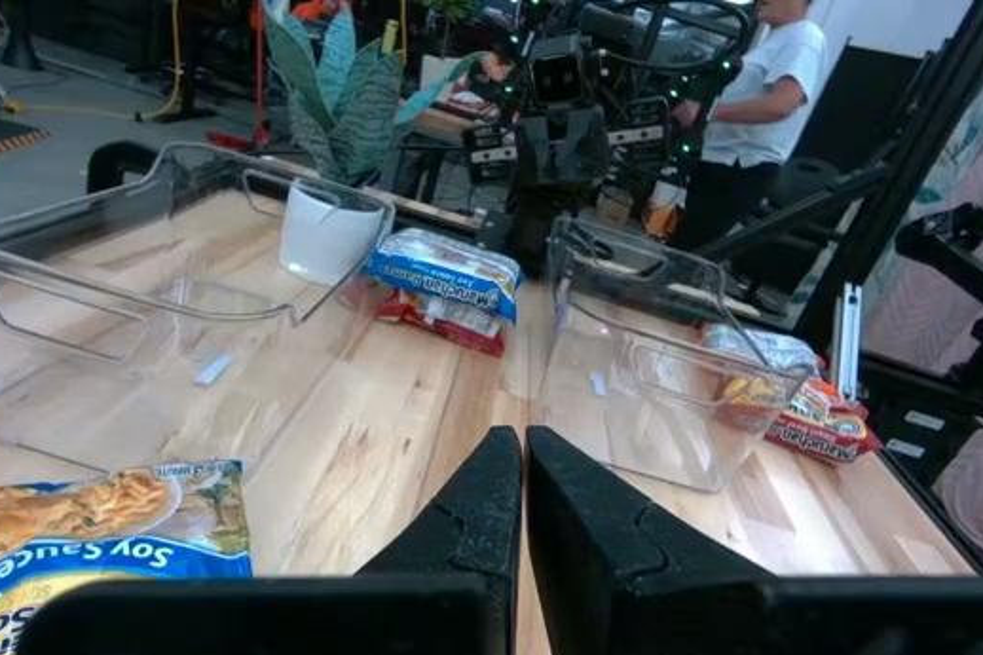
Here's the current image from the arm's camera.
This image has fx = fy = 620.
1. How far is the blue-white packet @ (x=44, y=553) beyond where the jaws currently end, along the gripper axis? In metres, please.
0.084 m.
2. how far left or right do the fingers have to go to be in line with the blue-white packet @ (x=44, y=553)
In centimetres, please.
16.3 cm left.
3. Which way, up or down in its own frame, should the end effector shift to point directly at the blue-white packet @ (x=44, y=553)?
Down.
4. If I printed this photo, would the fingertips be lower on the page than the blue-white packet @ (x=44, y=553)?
No.
